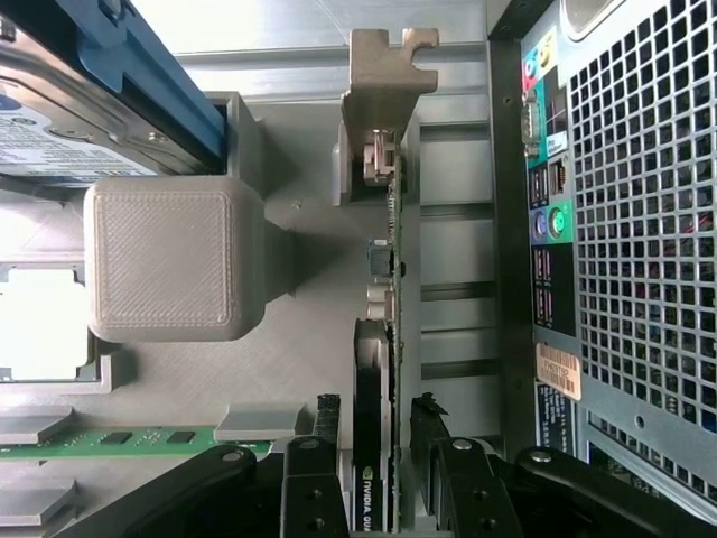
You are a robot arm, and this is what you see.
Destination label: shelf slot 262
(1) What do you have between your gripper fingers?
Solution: An NVIDIA graphics card
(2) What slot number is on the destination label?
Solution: Slot 262
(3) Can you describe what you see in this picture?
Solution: A black gripper is at a computer part with a metal bracket, above a grey surface with a rounded grey block, a blue-edged metal box and a green board on the left, and a computer case with coloured ports and a mesh panel on the right.
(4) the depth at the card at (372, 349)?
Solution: Roughly 143 mm.
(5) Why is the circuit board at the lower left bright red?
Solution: The circuit board at the lower left is green, not red.
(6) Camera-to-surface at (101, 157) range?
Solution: It's roughly 148 mm from the lens.
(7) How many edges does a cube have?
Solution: Twelve
